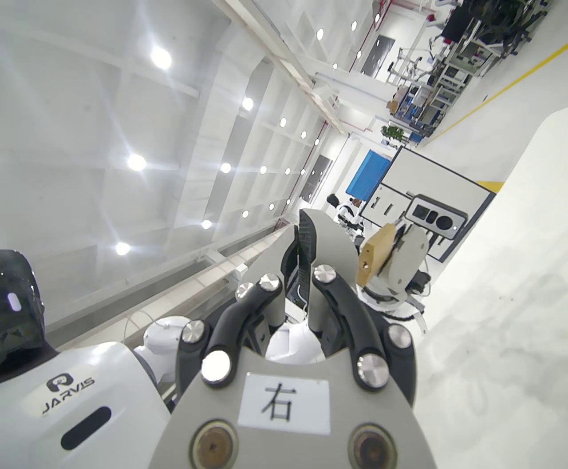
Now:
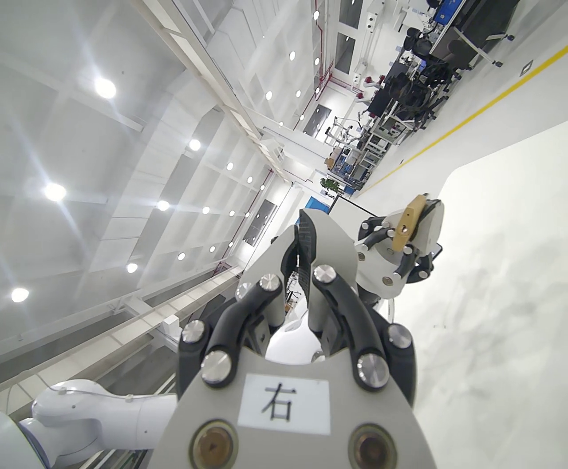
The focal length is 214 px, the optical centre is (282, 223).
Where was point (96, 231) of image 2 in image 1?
[173, 195]
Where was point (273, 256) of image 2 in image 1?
moved
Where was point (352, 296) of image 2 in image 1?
on the gripper
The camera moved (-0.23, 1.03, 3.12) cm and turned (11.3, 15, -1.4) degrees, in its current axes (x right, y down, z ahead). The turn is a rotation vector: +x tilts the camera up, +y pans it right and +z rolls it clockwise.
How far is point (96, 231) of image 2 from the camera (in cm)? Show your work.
In image 1: (173, 195)
Lens distortion: too large to triangulate
Depth ≈ 356.6 cm
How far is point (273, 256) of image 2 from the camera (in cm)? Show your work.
In image 1: it moved, so can't triangulate
Depth ≈ 12.0 cm
